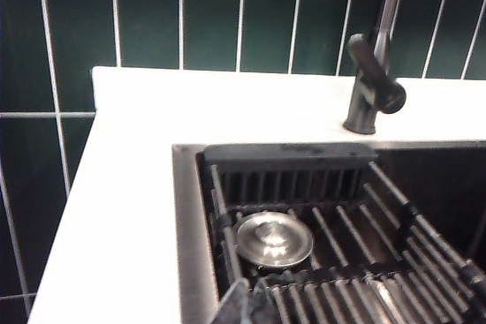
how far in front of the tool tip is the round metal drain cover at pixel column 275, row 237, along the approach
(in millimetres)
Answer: 244 mm.
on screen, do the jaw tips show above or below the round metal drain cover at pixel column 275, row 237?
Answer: Below.
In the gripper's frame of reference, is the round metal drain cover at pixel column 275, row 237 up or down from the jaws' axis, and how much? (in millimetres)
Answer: 209 mm down.
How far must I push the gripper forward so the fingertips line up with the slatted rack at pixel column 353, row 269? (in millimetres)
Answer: 224 mm.
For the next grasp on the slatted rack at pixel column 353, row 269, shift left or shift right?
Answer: Right.
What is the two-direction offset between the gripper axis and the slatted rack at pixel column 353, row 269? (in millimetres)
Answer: 70 mm right; 232 mm down.
